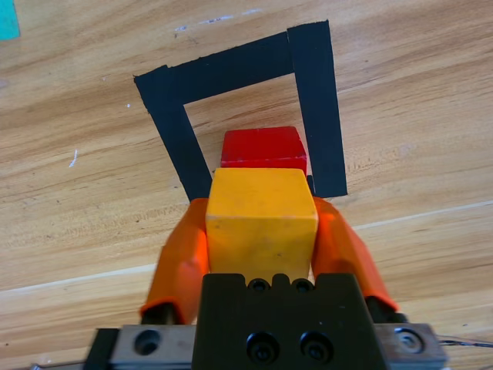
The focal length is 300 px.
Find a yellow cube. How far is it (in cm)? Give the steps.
Pixel: (260, 217)
Endpoints: (206, 225), (316, 225)
Size in pixels = 316 - 206 = 110 px
True size: about 4.0 cm
Distance from the camera = focal length * true size / size in pixels = 300 * 4.0 / 110 = 10.9 cm
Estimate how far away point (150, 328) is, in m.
0.078
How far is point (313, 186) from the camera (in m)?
0.192
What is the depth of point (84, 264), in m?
0.236
